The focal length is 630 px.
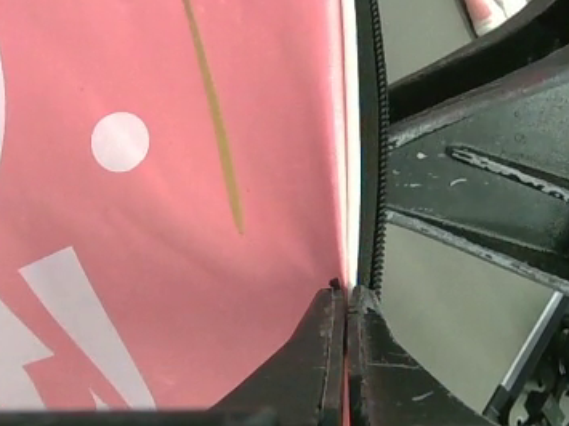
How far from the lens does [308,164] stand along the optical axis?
153 mm

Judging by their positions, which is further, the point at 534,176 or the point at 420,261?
the point at 420,261

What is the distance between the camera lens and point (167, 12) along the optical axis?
173 millimetres

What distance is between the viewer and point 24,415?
0.04m

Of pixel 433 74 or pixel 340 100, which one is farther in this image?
pixel 433 74

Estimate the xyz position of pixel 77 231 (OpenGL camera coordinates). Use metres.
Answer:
(-0.063, -0.006, -0.199)

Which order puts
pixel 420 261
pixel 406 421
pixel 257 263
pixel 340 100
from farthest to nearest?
1. pixel 420 261
2. pixel 257 263
3. pixel 340 100
4. pixel 406 421

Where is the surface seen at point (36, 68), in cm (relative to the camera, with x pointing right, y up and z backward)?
(-7.5, 4.4, -19.8)

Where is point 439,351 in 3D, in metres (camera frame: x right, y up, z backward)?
(0.110, -0.098, -0.432)

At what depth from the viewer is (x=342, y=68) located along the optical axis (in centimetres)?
14.4

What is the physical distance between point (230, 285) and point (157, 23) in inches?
2.93

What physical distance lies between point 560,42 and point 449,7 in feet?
1.04

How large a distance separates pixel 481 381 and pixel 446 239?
12.95 inches

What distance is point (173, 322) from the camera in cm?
18.7

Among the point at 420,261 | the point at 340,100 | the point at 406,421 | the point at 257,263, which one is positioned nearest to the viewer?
the point at 406,421

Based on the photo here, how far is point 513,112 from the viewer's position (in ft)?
0.50

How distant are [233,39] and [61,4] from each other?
6.1cm

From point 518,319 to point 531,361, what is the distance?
0.04 m

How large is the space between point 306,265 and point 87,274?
8.0 cm

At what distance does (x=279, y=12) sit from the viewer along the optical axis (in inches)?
6.06

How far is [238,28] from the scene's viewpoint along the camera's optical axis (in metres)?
0.16

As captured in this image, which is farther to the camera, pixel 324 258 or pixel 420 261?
pixel 420 261

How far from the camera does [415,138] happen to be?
0.16m
